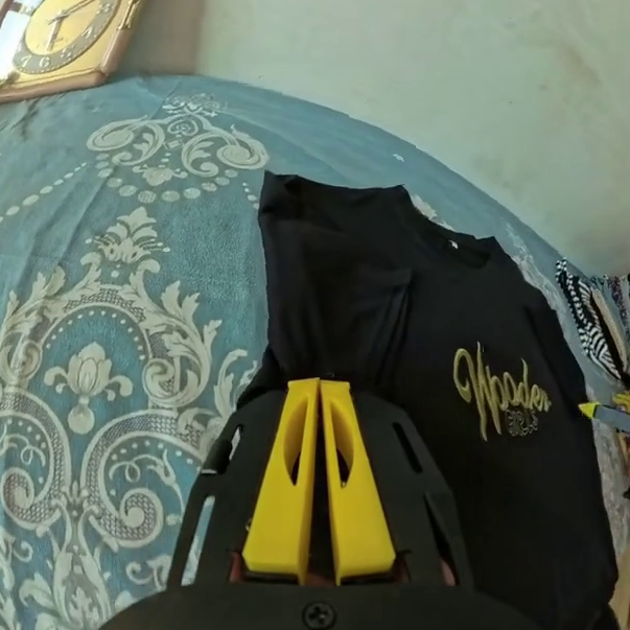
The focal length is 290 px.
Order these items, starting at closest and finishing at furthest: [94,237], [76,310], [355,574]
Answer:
[355,574], [76,310], [94,237]

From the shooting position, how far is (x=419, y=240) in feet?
1.29

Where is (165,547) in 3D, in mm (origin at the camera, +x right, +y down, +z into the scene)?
(-90, 128, 120)

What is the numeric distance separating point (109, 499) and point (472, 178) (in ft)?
3.29

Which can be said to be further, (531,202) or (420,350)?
(531,202)

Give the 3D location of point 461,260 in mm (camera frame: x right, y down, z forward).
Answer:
(222, -93, 426)

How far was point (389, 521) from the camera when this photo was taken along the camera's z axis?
5.8 centimetres

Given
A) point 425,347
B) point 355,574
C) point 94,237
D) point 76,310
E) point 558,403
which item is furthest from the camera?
point 558,403

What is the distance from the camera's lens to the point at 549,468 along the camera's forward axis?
10.83 inches

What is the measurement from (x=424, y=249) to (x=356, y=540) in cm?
38.9

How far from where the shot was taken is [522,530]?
209 millimetres

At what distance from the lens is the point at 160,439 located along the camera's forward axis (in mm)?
158

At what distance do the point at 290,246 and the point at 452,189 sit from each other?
0.53m

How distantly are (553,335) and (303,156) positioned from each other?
1.775ft

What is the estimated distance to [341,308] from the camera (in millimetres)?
263

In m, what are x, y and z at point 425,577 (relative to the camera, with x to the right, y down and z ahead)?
(0.025, 0.055, 0.043)

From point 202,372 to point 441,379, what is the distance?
0.713ft

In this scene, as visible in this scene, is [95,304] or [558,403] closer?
[95,304]

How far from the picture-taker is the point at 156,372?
17.9 cm

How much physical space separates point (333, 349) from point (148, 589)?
21.4 centimetres

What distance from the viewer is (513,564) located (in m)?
0.18

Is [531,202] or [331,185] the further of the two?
[531,202]

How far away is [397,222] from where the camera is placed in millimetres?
386
